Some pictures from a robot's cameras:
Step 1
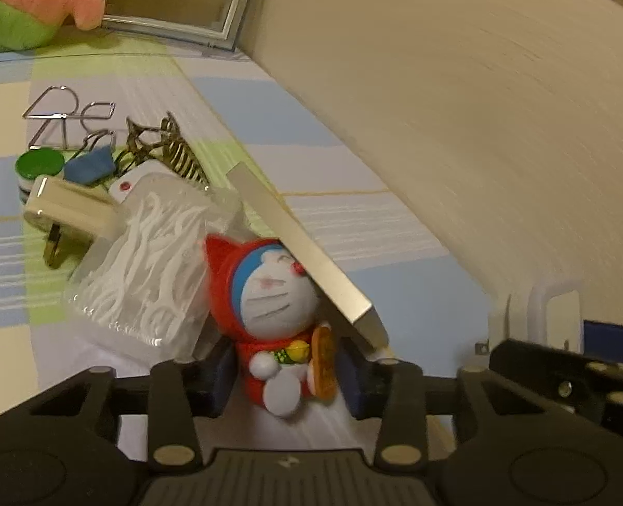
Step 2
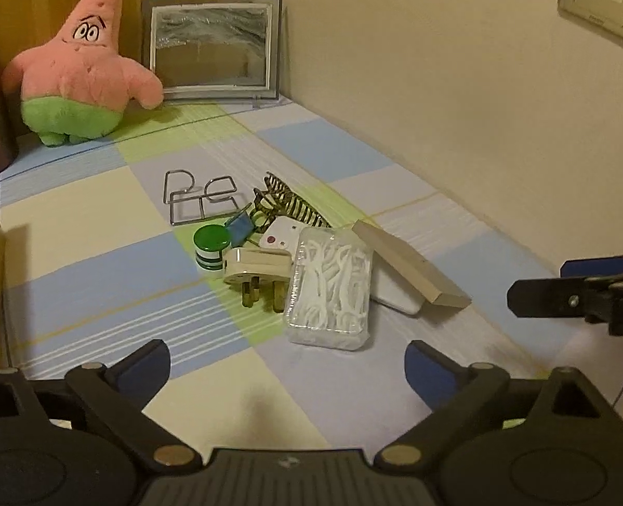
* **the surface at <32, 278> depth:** 0.278 meters
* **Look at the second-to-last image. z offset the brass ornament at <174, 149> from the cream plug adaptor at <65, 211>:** 0.094 meters
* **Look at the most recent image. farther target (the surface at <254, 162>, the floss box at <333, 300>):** The surface at <254, 162>
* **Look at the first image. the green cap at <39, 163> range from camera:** 0.172 meters
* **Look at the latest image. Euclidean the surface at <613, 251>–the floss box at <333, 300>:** 0.283 meters
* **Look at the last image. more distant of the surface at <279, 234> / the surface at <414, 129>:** The surface at <414, 129>
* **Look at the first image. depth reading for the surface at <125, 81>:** 0.333 meters
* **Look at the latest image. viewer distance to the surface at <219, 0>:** 0.493 meters
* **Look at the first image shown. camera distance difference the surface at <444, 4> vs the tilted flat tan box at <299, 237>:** 0.120 meters
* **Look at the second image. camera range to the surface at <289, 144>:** 0.489 meters
